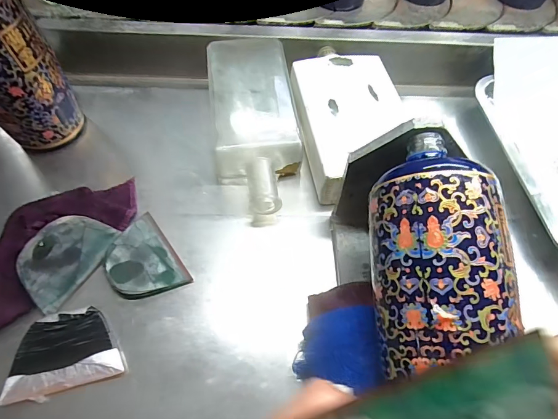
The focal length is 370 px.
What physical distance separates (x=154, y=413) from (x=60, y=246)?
0.16 metres

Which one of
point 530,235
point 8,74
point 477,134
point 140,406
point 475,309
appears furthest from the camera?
point 477,134

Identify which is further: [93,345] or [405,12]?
[405,12]

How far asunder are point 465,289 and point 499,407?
0.09 m

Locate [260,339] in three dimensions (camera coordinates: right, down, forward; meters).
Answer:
(-0.016, 0.108, 0.306)

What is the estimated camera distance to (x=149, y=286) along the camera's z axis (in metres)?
0.32

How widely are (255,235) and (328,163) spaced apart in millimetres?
100

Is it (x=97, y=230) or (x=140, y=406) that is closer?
(x=140, y=406)

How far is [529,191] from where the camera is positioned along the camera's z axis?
361 millimetres

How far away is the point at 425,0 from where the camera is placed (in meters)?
0.53

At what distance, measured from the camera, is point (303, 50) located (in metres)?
0.46

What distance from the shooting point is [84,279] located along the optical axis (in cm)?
32.7

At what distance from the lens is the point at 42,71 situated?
343mm

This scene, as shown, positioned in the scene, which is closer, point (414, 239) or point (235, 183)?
point (414, 239)

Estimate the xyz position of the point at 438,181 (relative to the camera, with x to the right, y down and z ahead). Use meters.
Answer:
(0.094, -0.016, 0.216)

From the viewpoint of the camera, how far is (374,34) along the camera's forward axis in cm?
48.3

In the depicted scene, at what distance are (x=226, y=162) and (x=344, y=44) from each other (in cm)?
24.5

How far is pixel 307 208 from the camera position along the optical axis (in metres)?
0.38

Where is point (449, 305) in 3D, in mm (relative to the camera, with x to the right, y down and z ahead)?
(91, 51, 197)

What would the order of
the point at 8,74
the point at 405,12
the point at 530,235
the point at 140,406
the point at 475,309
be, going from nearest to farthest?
the point at 475,309 < the point at 140,406 < the point at 8,74 < the point at 530,235 < the point at 405,12

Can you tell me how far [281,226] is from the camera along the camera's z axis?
37.2 centimetres

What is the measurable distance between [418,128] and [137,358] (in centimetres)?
28.1

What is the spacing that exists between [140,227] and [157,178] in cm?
5.8
